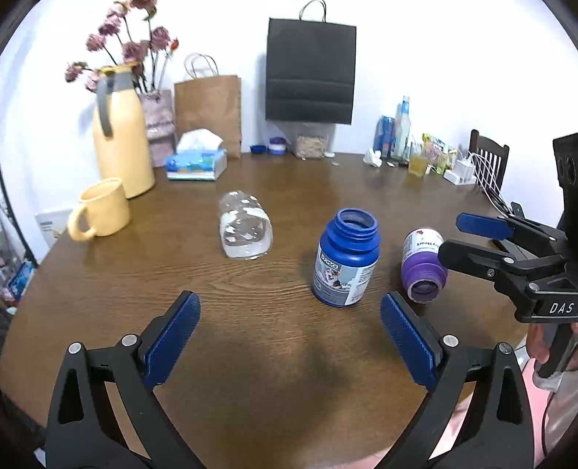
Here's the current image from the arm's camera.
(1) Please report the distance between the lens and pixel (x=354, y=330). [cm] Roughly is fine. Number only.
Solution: 21
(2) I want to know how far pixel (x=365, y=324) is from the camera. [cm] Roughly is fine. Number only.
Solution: 22
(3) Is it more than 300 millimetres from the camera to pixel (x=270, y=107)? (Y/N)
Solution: Y
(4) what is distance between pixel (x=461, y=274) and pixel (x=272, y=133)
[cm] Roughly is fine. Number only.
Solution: 67
